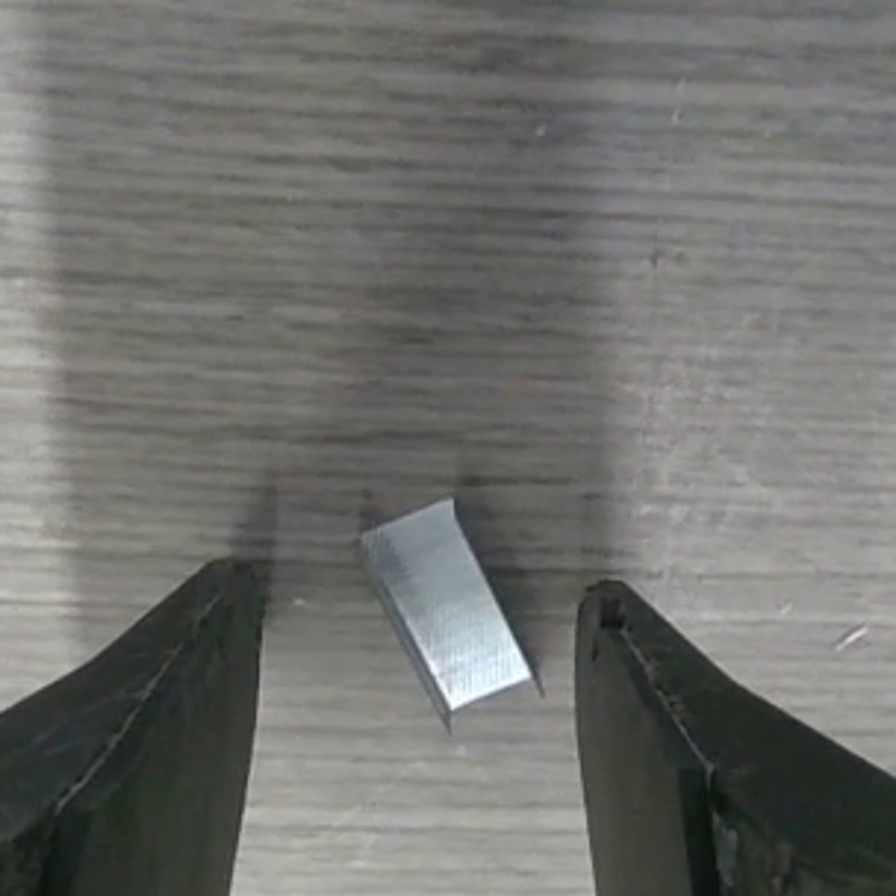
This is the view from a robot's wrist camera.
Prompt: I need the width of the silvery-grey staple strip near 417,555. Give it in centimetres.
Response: 1.2 cm

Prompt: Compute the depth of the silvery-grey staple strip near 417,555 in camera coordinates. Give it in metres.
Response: 0.151 m

